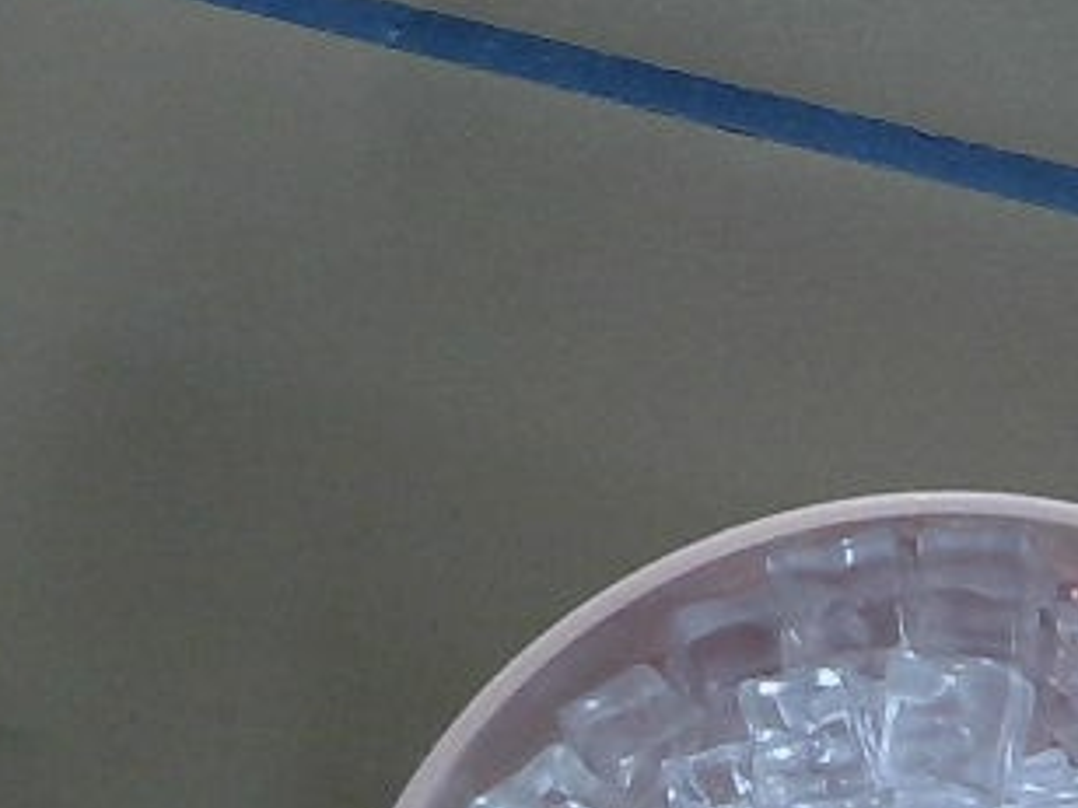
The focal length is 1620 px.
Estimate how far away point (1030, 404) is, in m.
0.352
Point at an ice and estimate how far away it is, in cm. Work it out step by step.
Location: (950, 725)
Edges: (879, 718), (1022, 728)
Size in the image = sqrt((1022 - 879)**2 + (728 - 718)**2) = 143 px
Real size ~ 2.6 cm
Distance from the camera = focal length * real size / size in the image = 1620 * 2.6 / 143 = 29.5 cm
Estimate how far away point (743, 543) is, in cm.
25.8
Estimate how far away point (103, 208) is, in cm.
35.7
